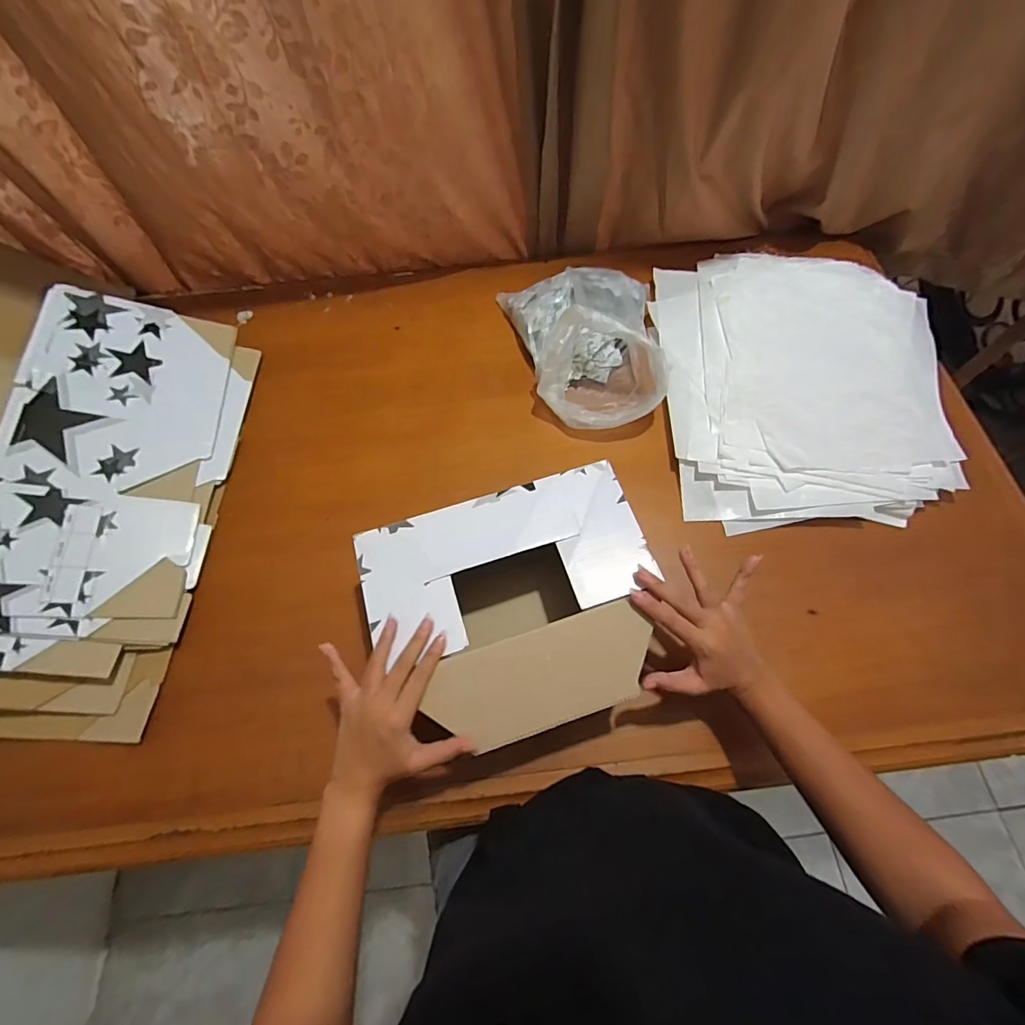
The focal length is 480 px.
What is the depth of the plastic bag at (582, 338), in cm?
65.5
